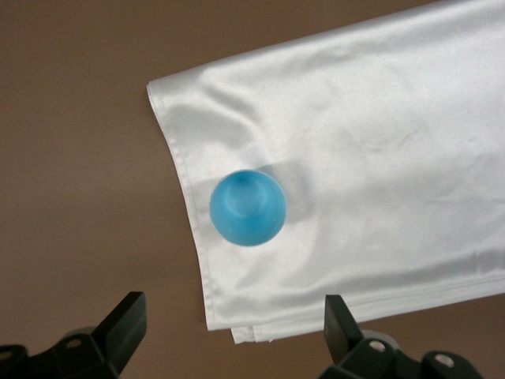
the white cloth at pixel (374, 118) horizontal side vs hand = right
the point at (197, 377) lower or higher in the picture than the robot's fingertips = lower
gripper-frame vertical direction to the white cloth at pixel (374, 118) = up
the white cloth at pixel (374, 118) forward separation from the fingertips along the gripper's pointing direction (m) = 0.207
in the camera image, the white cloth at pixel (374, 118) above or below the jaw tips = above
